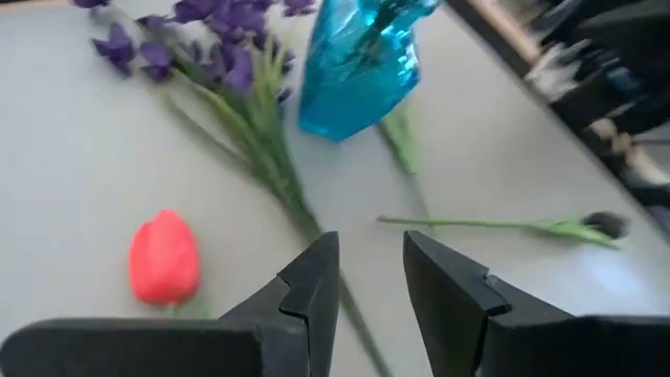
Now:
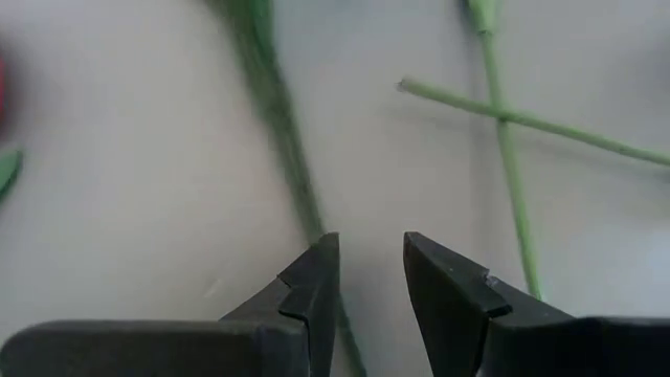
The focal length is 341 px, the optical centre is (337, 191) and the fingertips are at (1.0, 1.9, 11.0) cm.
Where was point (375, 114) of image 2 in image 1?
[363, 233]
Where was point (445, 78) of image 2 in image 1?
[396, 208]
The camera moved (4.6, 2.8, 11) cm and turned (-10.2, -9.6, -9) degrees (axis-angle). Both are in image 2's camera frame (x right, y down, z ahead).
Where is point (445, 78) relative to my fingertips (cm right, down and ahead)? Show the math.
In image 1: (396, 208)
Lens distortion: small
Without the rotation = (396, 208) rotated by (10.2, 9.6, 9) degrees = (459, 161)
Parallax in y = 161 − 78 = 83 px
Pixels from centre = 161 − 191 = -30 px
Depth = (focal length × move down − pixels from centre × move ahead) / parallax = (341 × 2.8 − (-30) × 11) / 83 = (954.8 − (-330)) / 83 = 1284.8 / 83 = 15.5 cm
Right of the camera = (x − centre x) × depth / focal length = (445 − 337) × 15.5 / 341 = 4.9 cm
Down from the camera = (y − centre y) × depth / focal length = (78 − 191) × 15.5 / 341 = -5.1 cm
Offset = (right, down, depth) − fingertips = (4.9, -5.1, 15.5) − (1.0, 1.9, 11.0) = (3.9, -7.0, 4.5) cm
Would closing now pinch that exact spot? no
